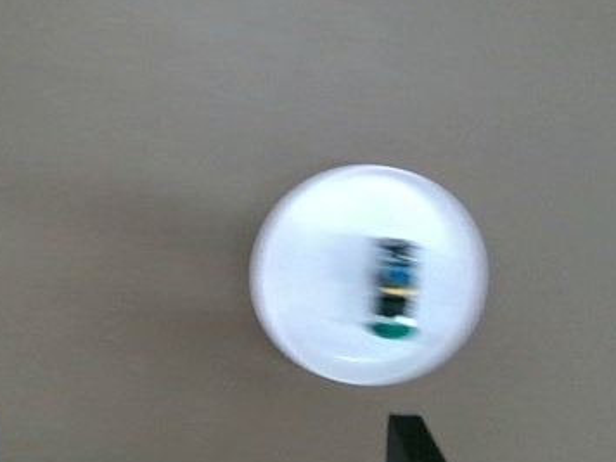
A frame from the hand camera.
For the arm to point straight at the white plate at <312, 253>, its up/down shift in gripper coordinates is 4.2 cm down.
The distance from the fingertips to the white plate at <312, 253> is 40.1 cm.
